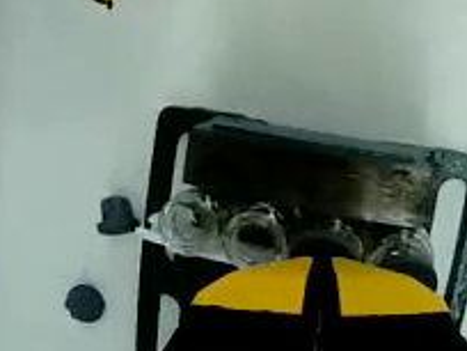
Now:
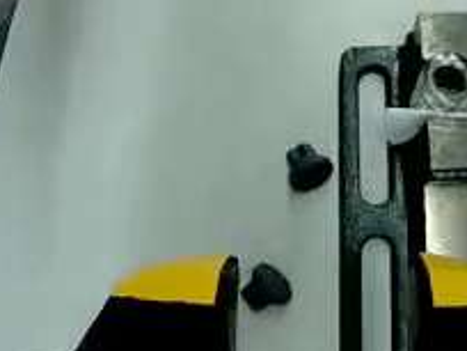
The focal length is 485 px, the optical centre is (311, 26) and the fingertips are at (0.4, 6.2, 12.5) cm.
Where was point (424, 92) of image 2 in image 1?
[165, 220]
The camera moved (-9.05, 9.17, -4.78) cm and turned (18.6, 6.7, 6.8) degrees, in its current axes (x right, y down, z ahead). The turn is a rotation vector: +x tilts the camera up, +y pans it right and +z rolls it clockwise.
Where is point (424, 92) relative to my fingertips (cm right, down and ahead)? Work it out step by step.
Match in image 1: (165, 220)
Lens distortion: significant, but it mostly cancels in the depth
Corrected for the turn = (165, 220) rotated by (-18.6, -6.7, -6.8) degrees = (100, 482)
Parallax in y = 482 - 92 = 390 px
Pixels from centre = 482 - 26 = 456 px
Depth = (focal length · move down - pixels from centre · move ahead) / parallax = (485 · 9.17 - 456 · (-4.78)) / 390 = (4447.45 - (-2179.68)) / 390 = 6627.13 / 390 = 17.0 cm
Right of the camera ≈ 4.1 cm
Down from the camera ≈ 2.4 cm
From the fingertips = (right, down, depth) - fingertips = (4.1, 2.4, 17.0) - (0.4, 6.2, 12.5) = (3.7, -3.8, 4.5) cm
Between the fingers? no
